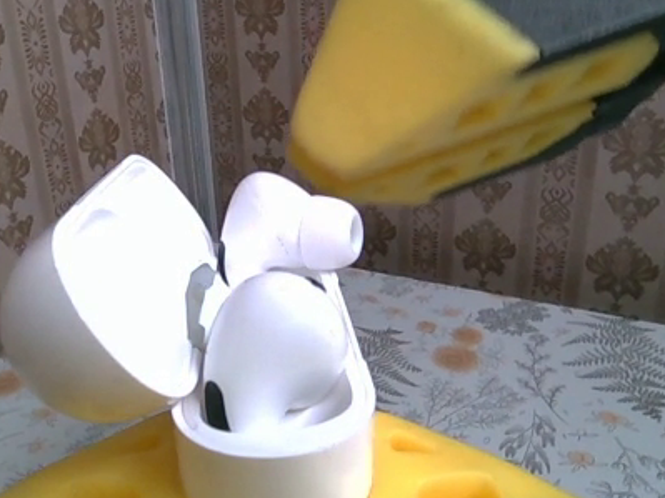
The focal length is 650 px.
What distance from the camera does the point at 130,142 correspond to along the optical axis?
0.79m

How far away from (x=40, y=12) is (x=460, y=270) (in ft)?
1.81

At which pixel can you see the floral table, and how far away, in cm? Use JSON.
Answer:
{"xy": [592, 362], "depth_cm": 60.1}

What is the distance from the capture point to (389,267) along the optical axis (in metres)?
0.83

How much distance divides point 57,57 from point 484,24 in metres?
0.67

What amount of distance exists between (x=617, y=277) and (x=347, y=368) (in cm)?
70.8

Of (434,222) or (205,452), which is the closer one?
(205,452)

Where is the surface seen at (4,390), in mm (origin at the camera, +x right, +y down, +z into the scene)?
(-296, 128, 563)

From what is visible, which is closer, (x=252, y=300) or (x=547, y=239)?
(x=252, y=300)

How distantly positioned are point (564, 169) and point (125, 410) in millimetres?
685

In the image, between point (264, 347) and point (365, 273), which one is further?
point (365, 273)

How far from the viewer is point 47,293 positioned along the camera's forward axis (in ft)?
0.22

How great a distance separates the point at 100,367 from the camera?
0.07 metres

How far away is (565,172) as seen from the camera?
699 mm

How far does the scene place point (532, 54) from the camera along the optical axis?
0.323 ft

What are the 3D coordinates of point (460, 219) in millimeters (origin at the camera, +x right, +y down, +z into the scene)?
(146, -36, 768)

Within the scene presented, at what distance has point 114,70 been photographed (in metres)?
0.74

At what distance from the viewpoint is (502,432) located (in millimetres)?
519
